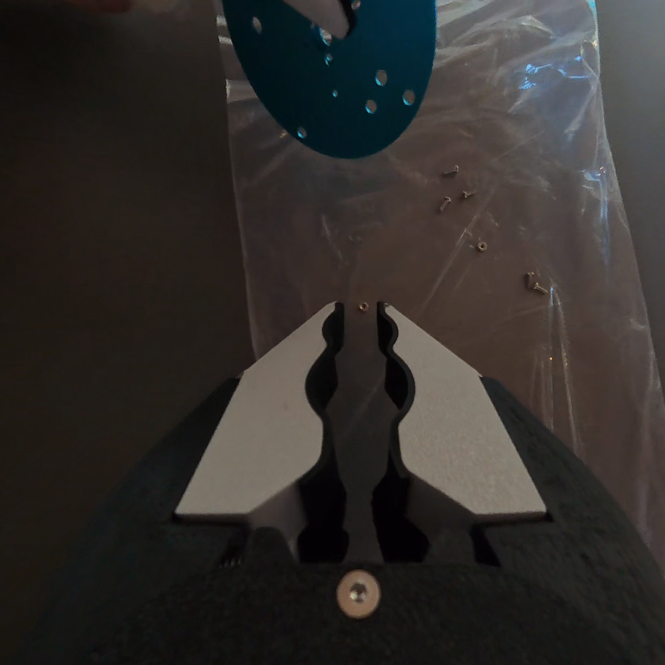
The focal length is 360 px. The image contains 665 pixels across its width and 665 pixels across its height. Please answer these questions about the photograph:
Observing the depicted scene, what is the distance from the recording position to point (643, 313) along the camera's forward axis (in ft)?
0.50

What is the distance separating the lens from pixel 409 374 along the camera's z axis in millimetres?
95

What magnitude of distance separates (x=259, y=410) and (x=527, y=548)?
0.197 ft

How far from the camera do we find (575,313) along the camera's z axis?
0.15m

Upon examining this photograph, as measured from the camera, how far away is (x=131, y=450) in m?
0.16

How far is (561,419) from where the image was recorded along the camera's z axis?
148 millimetres

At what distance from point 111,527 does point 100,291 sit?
13.9 cm

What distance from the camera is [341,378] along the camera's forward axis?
0.16m

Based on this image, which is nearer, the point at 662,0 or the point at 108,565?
the point at 108,565

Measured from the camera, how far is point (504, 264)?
0.16 metres

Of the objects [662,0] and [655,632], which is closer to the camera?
[655,632]

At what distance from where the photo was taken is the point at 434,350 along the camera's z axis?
4.05 inches

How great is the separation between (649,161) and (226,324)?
0.21m

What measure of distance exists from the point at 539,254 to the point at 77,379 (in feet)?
0.71

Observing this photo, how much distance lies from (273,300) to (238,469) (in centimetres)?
10.4

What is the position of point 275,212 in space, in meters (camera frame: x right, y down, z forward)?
(-0.025, -0.056, 0.174)

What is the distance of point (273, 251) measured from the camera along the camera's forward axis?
0.562ft

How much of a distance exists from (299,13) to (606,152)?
148 mm

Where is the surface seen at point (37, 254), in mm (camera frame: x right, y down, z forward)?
(-133, -35, 180)

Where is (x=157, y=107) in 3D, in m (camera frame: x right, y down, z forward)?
(-0.083, -0.108, 0.188)
